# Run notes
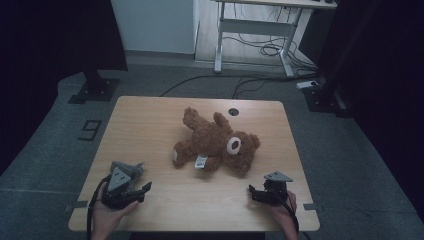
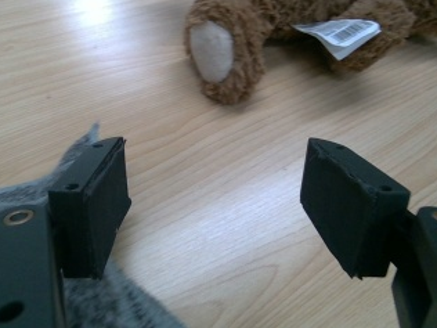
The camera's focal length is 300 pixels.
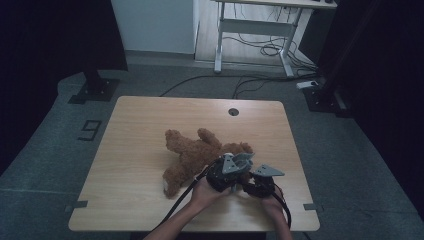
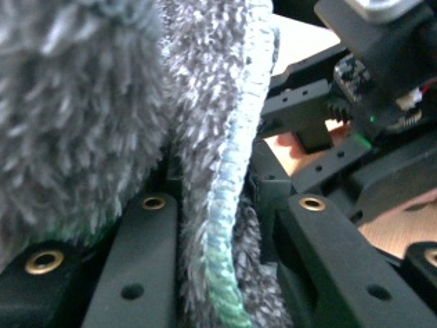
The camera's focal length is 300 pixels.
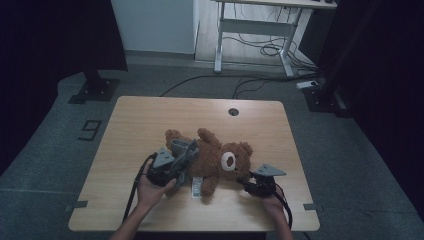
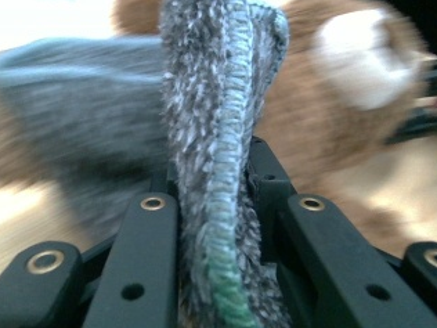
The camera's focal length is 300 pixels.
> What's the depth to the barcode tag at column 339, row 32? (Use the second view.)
about 24.3 cm
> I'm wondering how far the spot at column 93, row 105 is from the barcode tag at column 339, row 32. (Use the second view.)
about 20.7 cm
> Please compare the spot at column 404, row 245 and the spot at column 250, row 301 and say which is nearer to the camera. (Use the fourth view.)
the spot at column 250, row 301
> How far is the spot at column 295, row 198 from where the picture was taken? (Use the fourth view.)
about 7.9 cm
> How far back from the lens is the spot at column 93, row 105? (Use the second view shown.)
about 24.2 cm
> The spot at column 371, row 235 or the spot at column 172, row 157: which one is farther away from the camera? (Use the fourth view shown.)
the spot at column 371, row 235
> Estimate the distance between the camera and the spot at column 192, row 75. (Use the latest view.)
about 8.2 cm
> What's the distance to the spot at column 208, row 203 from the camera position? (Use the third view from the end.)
about 7.0 cm
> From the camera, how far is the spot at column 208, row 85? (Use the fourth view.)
about 8.0 cm
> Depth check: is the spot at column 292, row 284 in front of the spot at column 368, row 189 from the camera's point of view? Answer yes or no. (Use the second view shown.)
no
